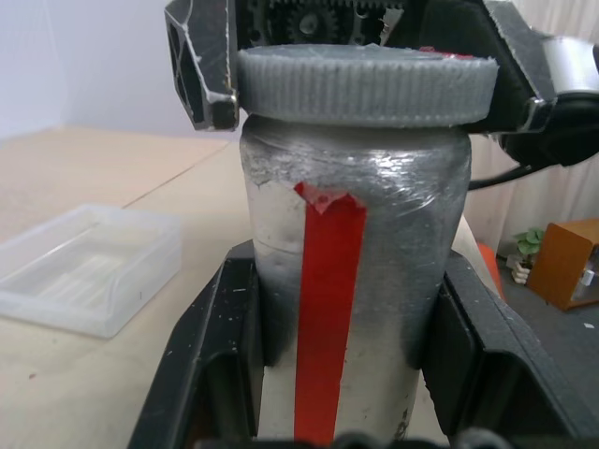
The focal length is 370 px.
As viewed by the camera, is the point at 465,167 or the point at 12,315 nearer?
the point at 465,167

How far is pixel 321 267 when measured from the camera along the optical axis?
6.3cm

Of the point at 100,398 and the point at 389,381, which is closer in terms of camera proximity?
the point at 389,381

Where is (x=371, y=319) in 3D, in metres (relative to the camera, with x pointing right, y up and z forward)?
(0.013, -0.017, 0.067)

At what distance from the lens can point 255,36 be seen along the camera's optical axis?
10.0 cm

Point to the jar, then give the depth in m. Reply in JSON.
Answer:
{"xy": [352, 280], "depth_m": 0.063}

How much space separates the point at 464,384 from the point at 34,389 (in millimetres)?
217

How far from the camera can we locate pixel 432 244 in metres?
0.064

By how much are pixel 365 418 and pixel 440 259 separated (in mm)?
41

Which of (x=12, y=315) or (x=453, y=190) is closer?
(x=453, y=190)

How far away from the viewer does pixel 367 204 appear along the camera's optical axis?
5.9cm

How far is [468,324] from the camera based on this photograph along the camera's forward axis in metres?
0.064

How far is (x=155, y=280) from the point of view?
27.3cm

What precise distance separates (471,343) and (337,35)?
8.4 centimetres

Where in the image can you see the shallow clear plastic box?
(84, 266)

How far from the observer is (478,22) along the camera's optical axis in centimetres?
6.7

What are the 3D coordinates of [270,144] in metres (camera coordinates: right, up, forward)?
(-0.005, 0.013, 0.062)

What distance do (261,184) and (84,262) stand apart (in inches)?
11.22

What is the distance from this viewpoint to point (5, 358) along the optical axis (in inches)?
8.12
